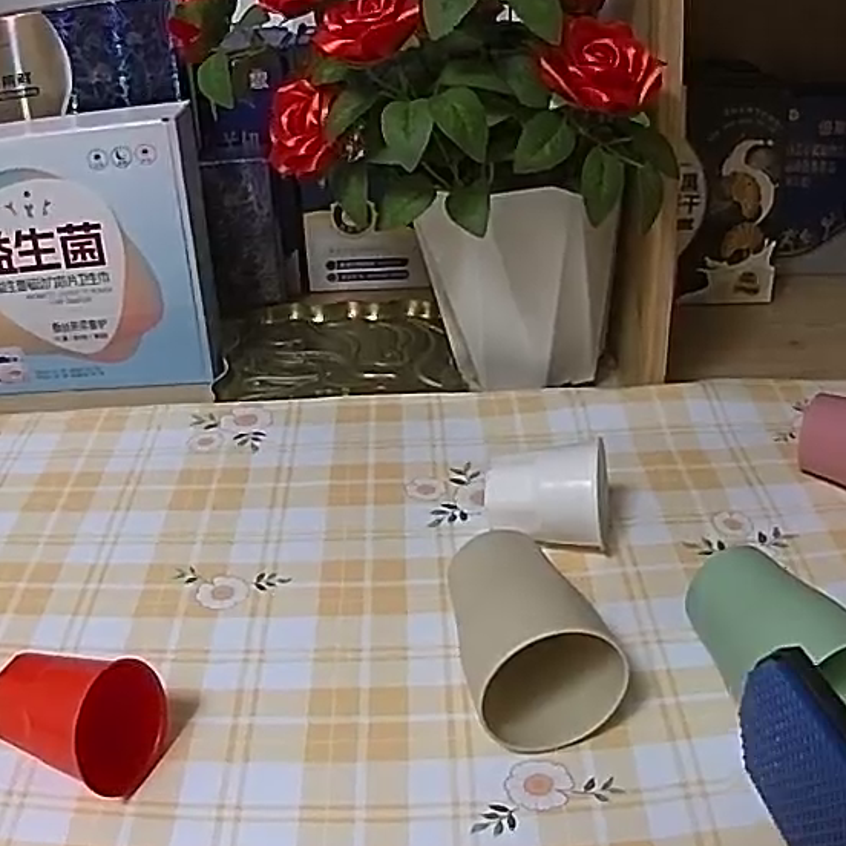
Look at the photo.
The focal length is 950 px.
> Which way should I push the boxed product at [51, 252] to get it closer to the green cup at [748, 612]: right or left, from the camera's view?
right
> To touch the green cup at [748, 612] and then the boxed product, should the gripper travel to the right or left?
left
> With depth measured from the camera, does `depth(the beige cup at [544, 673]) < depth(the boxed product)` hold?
yes
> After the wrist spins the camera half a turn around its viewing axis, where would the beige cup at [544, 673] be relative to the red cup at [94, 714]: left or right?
left
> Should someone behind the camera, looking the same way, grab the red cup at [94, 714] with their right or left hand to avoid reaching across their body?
left
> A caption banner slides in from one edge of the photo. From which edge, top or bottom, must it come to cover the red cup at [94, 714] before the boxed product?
bottom
